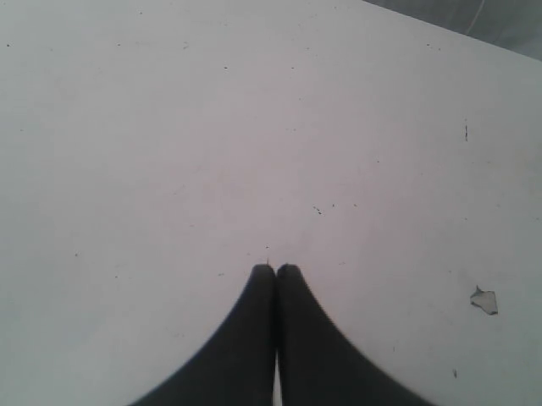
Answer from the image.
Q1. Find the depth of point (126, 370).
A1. About 23.3 cm.

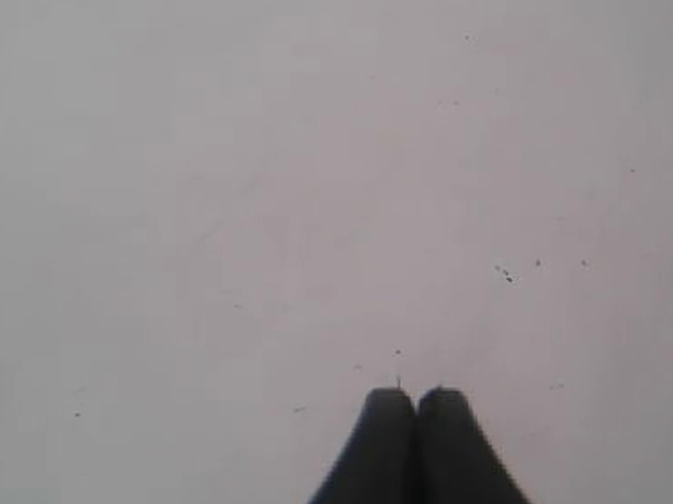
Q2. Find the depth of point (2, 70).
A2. About 37.3 cm.

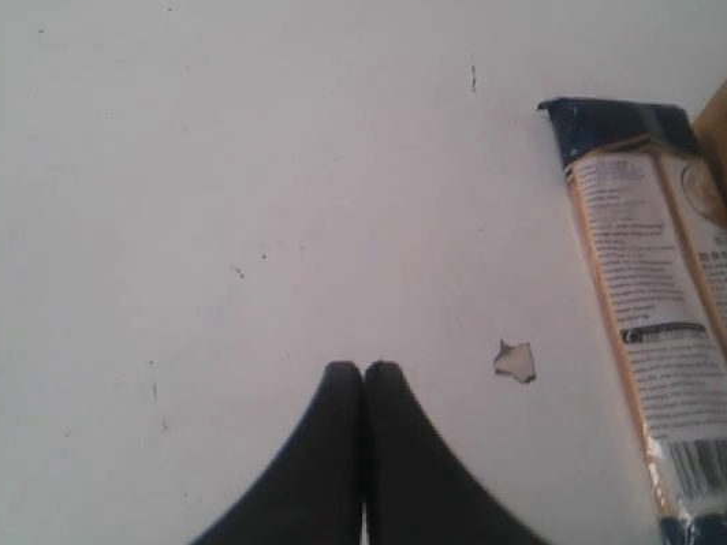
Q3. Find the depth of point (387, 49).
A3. About 44.0 cm.

